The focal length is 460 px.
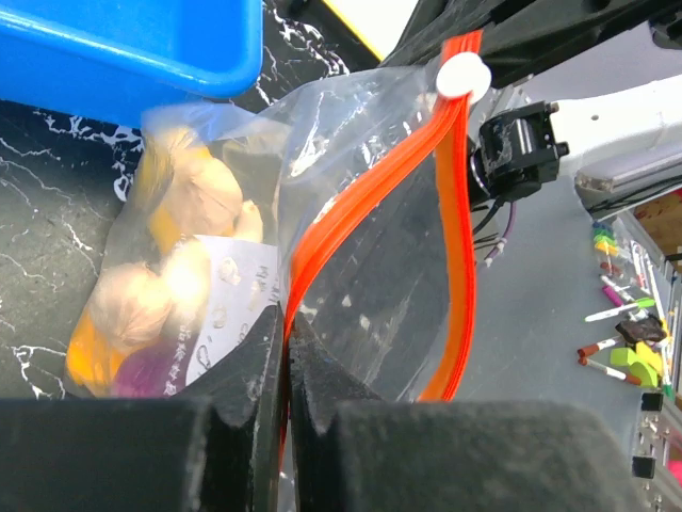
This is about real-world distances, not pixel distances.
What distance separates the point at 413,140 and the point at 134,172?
301mm

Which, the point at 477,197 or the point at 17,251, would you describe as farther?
the point at 477,197

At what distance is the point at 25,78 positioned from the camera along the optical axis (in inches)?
11.61

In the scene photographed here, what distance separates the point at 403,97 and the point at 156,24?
35.8 centimetres

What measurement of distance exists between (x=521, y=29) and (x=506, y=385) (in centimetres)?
48.3

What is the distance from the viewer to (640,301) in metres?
0.78

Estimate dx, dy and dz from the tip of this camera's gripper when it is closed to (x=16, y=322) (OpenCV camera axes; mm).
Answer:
(-209, 27, 150)

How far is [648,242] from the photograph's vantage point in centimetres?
89.9

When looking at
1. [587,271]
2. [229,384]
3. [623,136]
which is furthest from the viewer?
[587,271]

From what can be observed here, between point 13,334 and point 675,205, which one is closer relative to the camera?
point 13,334

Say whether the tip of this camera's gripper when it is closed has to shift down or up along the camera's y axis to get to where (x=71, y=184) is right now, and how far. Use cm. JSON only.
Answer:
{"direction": "up", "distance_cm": 7.7}

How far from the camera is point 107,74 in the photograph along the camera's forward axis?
0.29 metres

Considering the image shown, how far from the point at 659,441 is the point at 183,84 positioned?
814 mm

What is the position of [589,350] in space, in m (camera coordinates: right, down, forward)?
(0.348, 0.133, 0.685)

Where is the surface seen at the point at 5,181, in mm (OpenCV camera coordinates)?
(-249, -55, 316)

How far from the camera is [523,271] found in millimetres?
656

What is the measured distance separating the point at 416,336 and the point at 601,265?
42.2 cm

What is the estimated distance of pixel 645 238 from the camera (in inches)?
35.28

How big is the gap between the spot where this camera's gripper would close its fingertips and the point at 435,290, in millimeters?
420

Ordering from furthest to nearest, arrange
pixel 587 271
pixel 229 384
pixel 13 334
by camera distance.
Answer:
pixel 587 271, pixel 13 334, pixel 229 384

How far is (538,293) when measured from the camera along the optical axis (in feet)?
2.17

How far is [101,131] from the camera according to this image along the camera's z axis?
1.207ft

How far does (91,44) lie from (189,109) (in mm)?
78

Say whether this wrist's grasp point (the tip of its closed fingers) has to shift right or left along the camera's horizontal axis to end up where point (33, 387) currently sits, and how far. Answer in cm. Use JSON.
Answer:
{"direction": "left", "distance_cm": 19.4}

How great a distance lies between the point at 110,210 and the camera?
0.36m

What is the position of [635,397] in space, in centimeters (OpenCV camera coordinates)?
(44.0, 21.3, 73.5)

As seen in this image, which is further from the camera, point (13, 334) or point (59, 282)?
point (59, 282)
